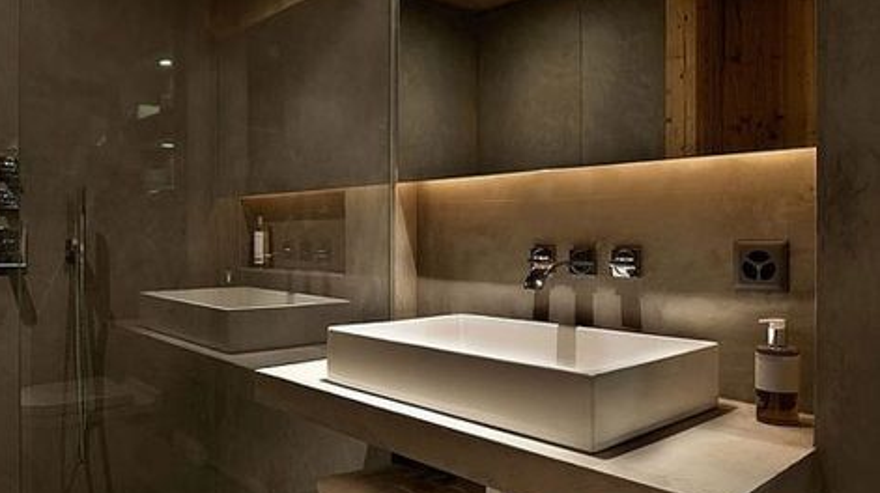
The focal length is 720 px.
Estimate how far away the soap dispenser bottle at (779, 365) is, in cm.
135.3
